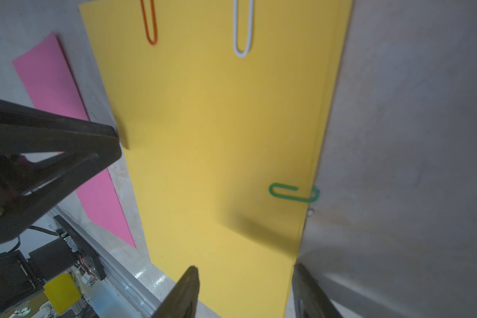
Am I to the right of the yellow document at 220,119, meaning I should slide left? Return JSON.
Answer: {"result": true}
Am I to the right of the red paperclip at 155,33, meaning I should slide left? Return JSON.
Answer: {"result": true}
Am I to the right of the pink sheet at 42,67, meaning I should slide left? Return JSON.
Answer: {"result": true}
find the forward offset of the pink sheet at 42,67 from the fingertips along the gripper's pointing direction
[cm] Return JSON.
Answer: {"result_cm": 12.7}
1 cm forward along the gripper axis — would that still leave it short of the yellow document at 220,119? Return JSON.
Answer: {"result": true}
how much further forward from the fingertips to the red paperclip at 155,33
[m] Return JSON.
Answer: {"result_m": 0.040}
